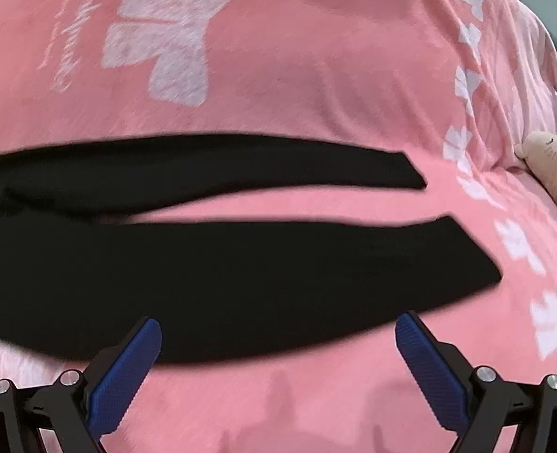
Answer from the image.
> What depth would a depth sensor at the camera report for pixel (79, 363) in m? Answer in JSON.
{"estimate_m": 0.176}
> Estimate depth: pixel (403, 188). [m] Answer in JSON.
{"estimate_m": 0.385}
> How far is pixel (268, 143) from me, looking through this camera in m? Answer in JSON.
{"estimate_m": 0.441}
